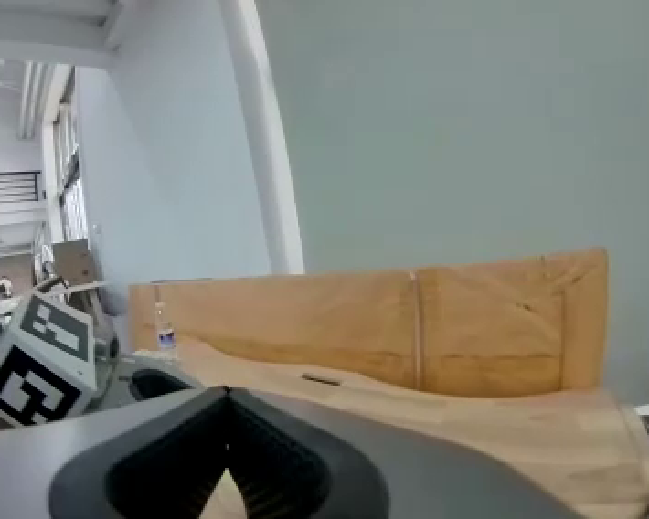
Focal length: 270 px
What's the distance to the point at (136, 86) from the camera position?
About 49.1 in from the camera.
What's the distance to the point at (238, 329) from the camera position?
About 37.7 in from the camera.
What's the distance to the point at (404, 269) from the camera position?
About 26.5 in from the camera.
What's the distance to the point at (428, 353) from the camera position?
About 25.8 in from the camera.
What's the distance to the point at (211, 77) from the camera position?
About 36.8 in from the camera.
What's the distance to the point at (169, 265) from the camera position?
About 50.2 in from the camera.
